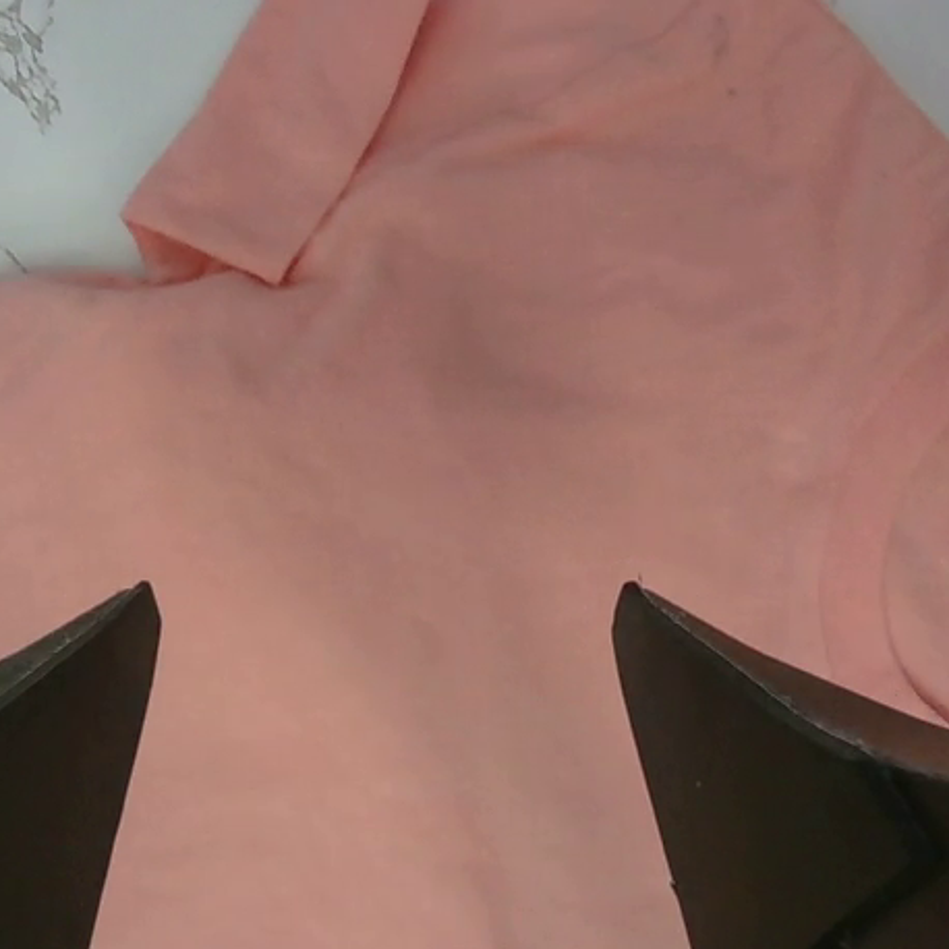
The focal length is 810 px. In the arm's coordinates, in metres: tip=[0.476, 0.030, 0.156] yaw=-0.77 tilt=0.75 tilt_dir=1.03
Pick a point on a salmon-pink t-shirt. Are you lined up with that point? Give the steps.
Salmon-pink t-shirt: at (537, 305)
Spot straight below the gripper: (469, 505)
Offset right in the picture ≈ 0.022 m
Offset up in the picture ≈ 0.068 m
Picture right, in the arm's axes = (cos(yaw), sin(yaw)) = (cos(-0.77), sin(-0.77)) = (0.718, -0.696)
Picture up, in the arm's axes = (-sin(yaw), cos(yaw)) = (0.696, 0.718)
Move = offset right × picture right + offset up × picture up = 0.022 × (0.718, -0.696) + 0.068 × (0.696, 0.718) = (0.063, 0.034) m
New position = tip + move = (0.476, 0.030) + (0.063, 0.034) = (0.539, 0.064) m
Distance to move = √(0.063² + 0.034²) = 0.072 m
Lined up (within 0.02 m)? 0.072 ≥ 0.02, so no
